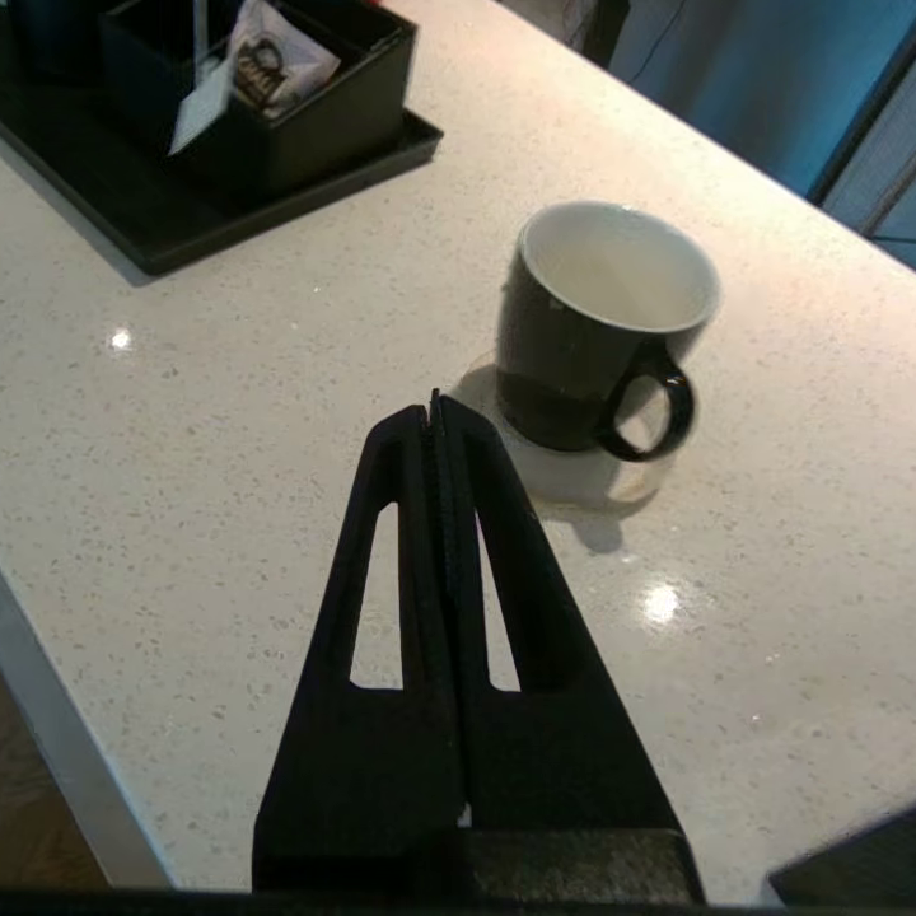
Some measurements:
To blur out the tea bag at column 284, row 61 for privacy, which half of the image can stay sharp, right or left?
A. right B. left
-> A
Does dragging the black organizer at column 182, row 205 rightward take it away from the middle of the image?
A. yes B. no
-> B
